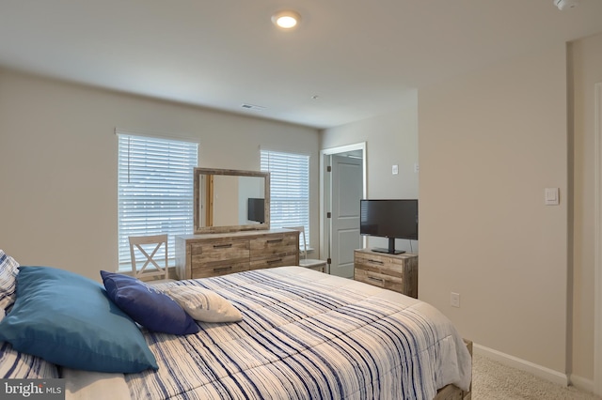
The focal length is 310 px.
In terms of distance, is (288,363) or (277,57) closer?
(288,363)

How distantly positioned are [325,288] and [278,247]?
6.89 ft

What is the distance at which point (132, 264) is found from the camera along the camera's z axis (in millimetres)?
3334

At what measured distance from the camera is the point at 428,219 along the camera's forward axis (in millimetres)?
3178

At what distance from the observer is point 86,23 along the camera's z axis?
6.80 feet

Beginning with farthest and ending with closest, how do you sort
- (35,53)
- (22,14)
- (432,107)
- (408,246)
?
(408,246) > (432,107) > (35,53) > (22,14)

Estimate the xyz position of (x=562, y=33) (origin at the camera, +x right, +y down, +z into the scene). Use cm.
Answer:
(188, -120, 221)

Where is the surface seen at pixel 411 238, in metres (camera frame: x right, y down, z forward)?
(1.24, 0.43, 3.45)

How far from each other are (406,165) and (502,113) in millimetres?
1413

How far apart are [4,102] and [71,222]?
4.09 feet

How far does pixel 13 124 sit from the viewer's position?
2.92 meters

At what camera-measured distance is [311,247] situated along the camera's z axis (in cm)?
517

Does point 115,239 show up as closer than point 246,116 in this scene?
Yes

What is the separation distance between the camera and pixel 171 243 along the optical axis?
383cm

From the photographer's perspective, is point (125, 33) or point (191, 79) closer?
point (125, 33)

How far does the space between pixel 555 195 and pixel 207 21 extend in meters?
2.84

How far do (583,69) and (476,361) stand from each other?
2.47m

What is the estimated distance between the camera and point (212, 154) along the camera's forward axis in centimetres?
411

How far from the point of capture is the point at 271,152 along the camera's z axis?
4711 millimetres

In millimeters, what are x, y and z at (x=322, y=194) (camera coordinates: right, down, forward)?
(360, -88, 5223)

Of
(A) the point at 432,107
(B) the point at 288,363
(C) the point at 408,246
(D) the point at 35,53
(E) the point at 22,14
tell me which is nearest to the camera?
(B) the point at 288,363

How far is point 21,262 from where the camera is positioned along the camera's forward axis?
116 inches

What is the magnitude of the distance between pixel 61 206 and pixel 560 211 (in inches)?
177
